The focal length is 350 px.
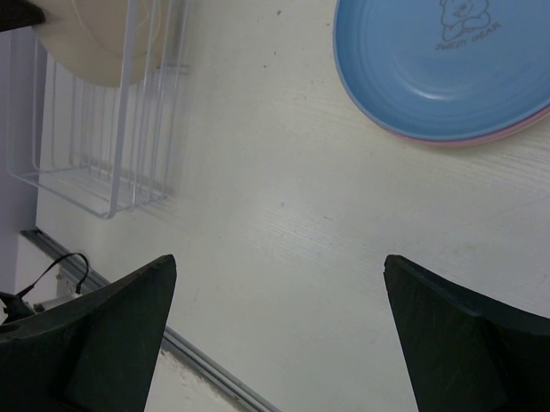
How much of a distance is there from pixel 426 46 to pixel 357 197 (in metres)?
0.160

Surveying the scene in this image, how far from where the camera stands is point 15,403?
6.3 cm

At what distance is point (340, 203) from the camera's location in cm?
39.7

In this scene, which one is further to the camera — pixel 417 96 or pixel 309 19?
pixel 309 19

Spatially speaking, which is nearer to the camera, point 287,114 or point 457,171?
point 457,171

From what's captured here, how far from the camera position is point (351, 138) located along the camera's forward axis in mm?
383

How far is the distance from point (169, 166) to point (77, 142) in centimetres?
27.2

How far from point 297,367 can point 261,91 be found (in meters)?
0.355

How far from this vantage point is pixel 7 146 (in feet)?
2.493

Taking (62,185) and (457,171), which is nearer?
(457,171)

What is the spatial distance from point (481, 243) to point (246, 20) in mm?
383

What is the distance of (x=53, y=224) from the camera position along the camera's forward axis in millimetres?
775

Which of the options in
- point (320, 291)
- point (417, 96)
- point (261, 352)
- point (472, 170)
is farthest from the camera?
point (261, 352)

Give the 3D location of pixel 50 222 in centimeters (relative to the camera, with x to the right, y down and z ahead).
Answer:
(-50.1, 3.8, 78.5)

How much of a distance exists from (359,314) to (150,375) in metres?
0.310

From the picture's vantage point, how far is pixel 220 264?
506 millimetres

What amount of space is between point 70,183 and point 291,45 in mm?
552

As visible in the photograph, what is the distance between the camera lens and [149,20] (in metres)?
0.446

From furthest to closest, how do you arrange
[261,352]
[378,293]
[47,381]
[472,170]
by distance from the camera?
[261,352], [378,293], [472,170], [47,381]

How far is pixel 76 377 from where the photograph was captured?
0.257 ft

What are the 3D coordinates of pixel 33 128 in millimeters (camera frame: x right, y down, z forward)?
(-529, -169, 772)

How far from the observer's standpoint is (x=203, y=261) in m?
0.524

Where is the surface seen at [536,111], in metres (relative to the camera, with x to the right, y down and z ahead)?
(0.183, -0.066, 0.239)
